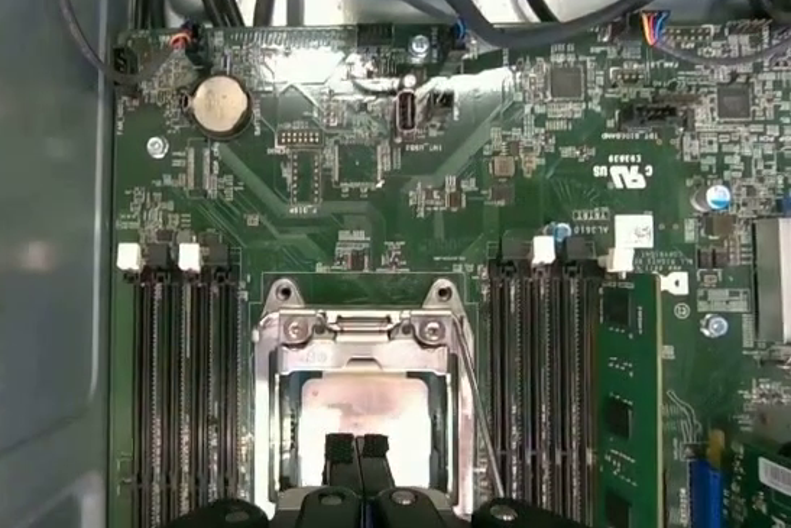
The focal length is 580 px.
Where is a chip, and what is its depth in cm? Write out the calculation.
Position in the image: (732, 99)
Endpoints: (733, 84), (733, 120)
Apparent size = 120 − 84 = 36 px
Physical size ≈ 1.3 cm
Distance = focal length × physical size / apparent size = 580 × 1.3 / 36 = 20.9 cm
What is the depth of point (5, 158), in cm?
14.8
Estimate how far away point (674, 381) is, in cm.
19.5
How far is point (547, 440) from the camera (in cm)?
19.4
